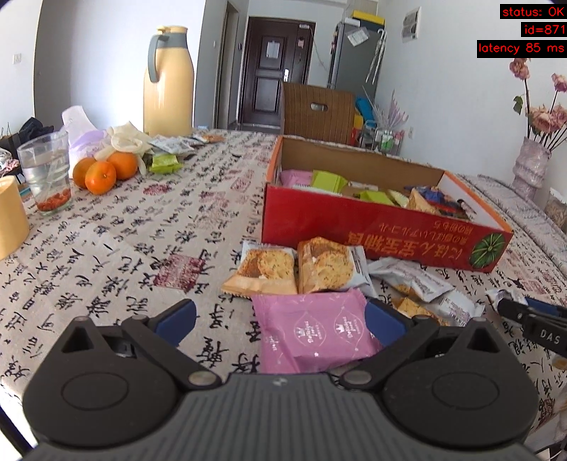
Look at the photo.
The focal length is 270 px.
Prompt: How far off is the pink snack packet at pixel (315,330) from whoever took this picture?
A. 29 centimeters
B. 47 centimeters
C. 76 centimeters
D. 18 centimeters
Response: D

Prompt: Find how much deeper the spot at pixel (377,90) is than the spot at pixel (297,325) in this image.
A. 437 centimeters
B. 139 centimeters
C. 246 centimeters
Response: C

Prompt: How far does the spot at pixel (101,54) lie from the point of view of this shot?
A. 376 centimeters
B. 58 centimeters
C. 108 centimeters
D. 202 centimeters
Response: D

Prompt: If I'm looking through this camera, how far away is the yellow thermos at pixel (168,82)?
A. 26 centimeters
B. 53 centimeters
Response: B

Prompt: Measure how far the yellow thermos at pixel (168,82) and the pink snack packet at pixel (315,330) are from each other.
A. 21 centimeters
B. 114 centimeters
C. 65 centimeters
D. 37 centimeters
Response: C

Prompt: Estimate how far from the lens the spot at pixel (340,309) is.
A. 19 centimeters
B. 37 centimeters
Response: A

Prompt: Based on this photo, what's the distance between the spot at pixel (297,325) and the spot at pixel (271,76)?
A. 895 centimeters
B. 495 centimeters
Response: B

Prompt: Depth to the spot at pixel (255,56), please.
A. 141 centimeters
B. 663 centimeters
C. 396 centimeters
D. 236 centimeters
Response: C

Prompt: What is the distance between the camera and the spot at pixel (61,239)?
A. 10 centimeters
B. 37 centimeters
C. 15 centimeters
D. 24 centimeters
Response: D

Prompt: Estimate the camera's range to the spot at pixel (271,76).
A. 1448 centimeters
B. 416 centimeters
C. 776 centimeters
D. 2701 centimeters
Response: B

